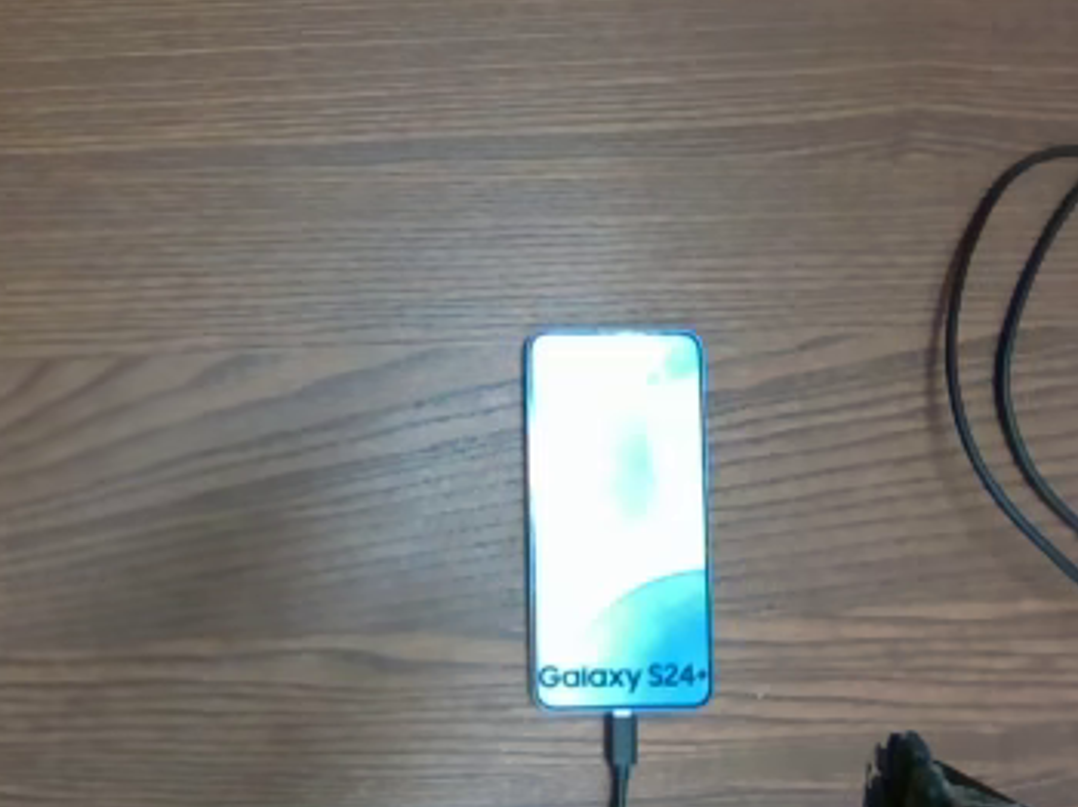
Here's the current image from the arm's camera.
Exceeds 6 inches in width: the phone?
Answer:
No
The length of the phone is what? No need to be exact. Spell it out.
Answer:
Six inches
